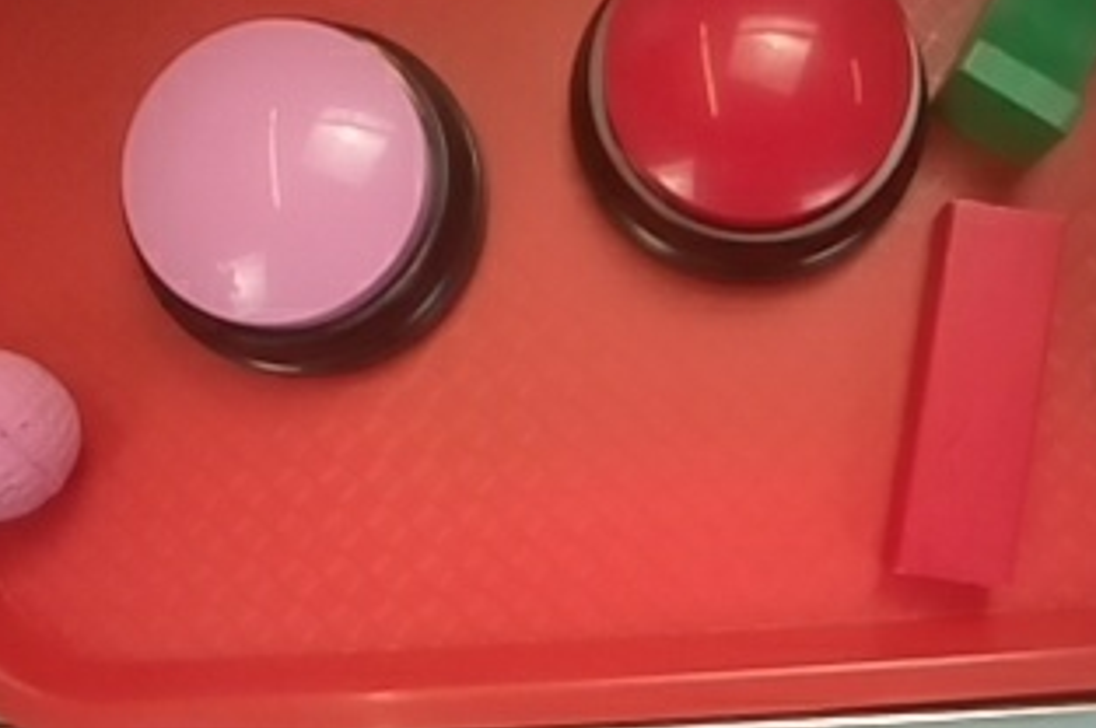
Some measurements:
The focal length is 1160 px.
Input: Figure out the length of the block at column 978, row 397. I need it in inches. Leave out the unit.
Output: 3.7
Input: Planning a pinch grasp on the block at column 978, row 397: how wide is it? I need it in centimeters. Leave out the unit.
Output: 3.1
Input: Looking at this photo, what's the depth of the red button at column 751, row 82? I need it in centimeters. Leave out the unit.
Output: 25.8
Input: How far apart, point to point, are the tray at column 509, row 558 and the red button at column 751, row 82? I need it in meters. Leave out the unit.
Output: 0.128
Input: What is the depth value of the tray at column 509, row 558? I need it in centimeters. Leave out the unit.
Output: 29.0
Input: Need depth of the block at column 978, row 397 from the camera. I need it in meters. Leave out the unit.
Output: 0.280
